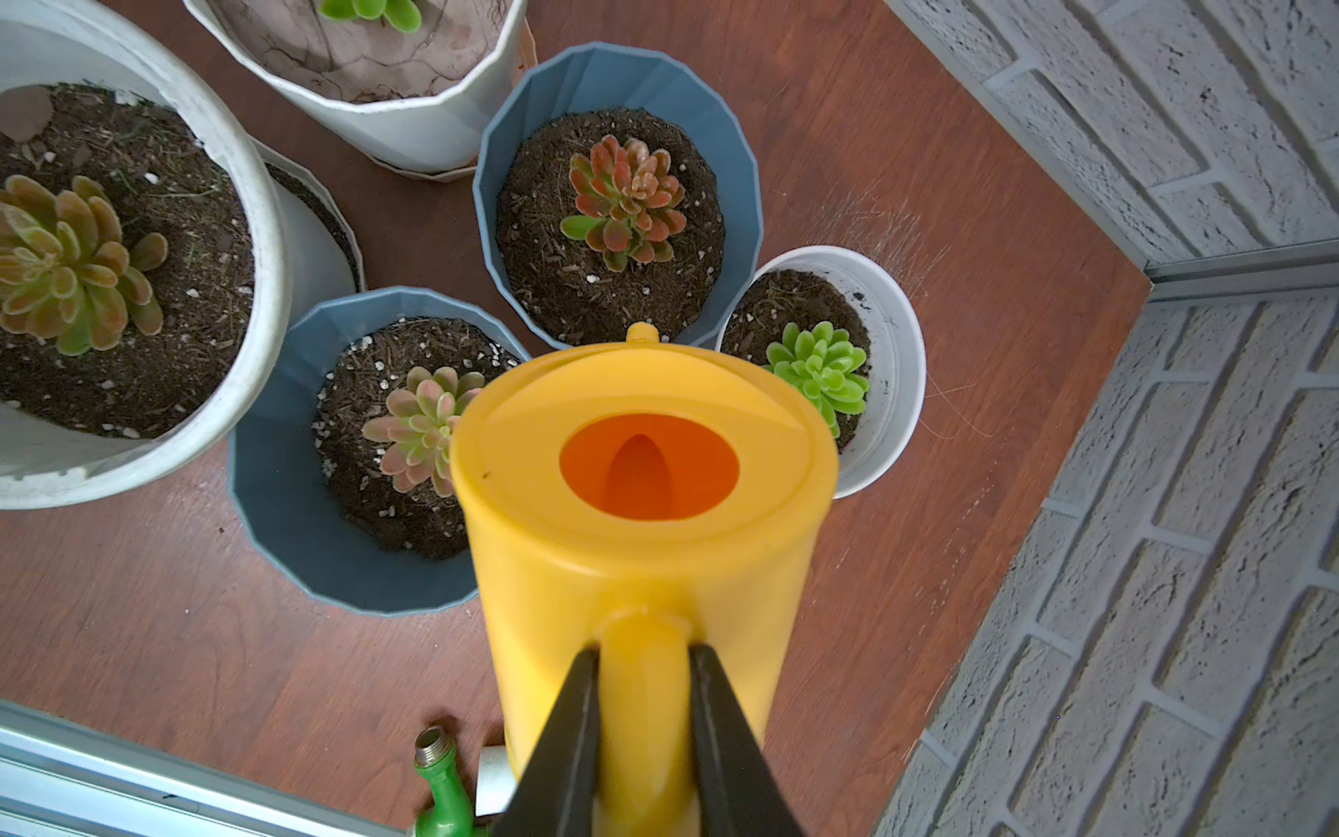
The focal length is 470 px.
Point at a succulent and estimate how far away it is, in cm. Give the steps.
Location: (630, 193)
Endpoints: (576, 198), (682, 213)
Apparent size = √((682 − 576)² + (213 − 198)²) = 107 px
Actual size ≈ 5.4 cm
Distance = focal length × actual size / apparent size = 470 × 5.4 / 107 = 23.7 cm
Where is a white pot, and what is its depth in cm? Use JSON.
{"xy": [858, 277], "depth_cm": 27.3}
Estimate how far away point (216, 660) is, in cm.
31.0
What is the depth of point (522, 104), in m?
0.213
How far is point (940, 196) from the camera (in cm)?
40.6
